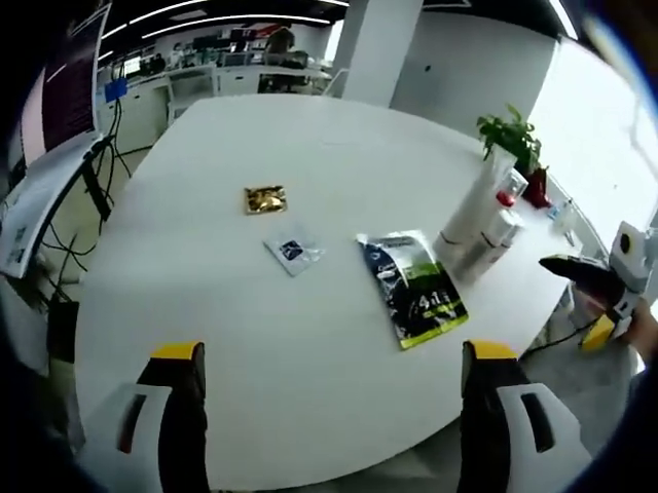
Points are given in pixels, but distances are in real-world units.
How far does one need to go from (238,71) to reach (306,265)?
2.353 m

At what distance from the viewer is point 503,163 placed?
18.9 centimetres

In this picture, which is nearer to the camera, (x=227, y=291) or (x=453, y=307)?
(x=227, y=291)

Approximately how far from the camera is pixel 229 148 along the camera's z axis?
0.401 meters

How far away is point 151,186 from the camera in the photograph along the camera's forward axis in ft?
0.935

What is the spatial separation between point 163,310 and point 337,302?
19.5cm

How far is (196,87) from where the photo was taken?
1.117 m

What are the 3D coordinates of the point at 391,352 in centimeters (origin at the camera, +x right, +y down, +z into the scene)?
(6.0, 11.1, 20.2)

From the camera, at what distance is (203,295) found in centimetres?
19.9

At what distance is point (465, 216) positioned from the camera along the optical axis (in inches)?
9.86

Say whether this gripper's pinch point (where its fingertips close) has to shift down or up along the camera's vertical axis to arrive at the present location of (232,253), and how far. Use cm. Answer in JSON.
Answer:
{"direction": "up", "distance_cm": 4.2}

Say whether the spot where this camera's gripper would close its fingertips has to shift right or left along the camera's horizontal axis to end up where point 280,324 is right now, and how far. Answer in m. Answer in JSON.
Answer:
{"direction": "left", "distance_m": 0.050}

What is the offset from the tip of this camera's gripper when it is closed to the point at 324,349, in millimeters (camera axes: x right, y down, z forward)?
(-6, 50, 68)

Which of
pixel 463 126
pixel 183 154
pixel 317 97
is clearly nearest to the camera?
pixel 183 154

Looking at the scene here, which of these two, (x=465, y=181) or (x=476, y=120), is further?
(x=476, y=120)

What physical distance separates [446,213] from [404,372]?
32.8cm

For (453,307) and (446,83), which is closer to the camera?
(453,307)

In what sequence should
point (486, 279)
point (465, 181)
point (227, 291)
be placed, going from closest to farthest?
1. point (227, 291)
2. point (486, 279)
3. point (465, 181)

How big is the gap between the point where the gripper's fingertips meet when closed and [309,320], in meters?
0.092

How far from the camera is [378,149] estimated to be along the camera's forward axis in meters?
0.530

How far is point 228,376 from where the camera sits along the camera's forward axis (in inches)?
6.08

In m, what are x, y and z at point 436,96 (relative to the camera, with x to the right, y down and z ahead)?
(1.462, -2.129, 2.293)

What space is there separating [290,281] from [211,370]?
0.422ft

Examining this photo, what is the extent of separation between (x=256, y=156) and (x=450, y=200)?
433 mm

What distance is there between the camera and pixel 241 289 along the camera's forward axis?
21.5cm

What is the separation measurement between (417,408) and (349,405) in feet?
0.243

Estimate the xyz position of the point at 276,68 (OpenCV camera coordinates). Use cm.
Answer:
(-72.0, -222.4, 197.8)
